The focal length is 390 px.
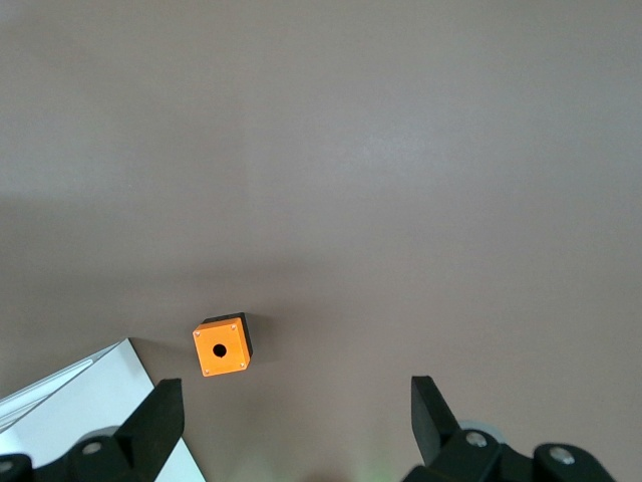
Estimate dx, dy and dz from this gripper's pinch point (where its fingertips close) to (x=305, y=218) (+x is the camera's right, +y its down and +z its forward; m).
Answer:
(-0.019, -0.100, 0.487)

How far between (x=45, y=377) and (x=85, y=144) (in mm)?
422

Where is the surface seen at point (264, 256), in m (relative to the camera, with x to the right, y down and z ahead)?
(-0.100, 0.024, 0.660)

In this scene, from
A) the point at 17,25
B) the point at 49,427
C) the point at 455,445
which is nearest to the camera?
the point at 455,445

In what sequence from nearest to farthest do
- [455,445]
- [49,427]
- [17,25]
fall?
[455,445], [49,427], [17,25]

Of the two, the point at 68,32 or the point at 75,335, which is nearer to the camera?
the point at 68,32

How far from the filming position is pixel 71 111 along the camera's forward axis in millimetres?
634

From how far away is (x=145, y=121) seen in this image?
0.634 meters

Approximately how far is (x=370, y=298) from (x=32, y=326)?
59.9 centimetres

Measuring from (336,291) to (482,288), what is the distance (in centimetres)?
24.9

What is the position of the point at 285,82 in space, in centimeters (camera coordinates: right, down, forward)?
(-6.1, -25.7, 62.3)

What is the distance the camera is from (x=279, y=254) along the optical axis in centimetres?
65.9

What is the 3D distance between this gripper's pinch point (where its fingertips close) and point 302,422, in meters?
0.596

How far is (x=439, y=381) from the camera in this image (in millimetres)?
684

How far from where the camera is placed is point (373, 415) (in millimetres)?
694

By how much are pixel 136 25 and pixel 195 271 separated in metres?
0.407

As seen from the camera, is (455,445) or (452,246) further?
(452,246)

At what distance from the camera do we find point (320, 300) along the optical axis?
0.668m

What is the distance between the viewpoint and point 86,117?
63.5 centimetres

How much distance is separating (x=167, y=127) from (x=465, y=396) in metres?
0.691

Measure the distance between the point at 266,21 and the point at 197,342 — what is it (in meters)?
0.522

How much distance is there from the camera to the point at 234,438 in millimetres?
703

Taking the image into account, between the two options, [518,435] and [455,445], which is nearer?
[455,445]

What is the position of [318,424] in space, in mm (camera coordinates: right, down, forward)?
(-9, 327, 697)

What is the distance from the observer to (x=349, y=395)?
69.0 centimetres

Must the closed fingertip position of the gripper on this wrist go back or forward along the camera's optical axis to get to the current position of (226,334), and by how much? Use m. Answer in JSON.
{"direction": "forward", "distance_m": 0.450}

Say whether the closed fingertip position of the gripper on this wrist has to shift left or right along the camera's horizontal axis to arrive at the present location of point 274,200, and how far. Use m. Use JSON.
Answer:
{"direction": "left", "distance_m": 0.071}
